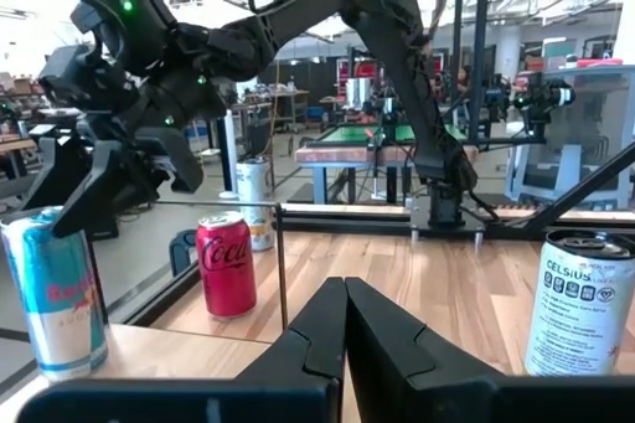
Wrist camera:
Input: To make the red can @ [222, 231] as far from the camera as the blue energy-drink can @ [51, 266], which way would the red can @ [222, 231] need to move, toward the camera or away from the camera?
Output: toward the camera
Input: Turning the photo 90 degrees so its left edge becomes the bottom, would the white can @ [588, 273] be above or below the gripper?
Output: above
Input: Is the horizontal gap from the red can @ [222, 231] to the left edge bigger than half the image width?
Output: no
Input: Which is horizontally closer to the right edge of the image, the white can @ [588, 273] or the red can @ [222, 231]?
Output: the white can
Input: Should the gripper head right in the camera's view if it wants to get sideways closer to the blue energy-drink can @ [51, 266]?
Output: no
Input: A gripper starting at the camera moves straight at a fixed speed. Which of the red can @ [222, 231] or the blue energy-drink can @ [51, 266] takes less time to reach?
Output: the blue energy-drink can
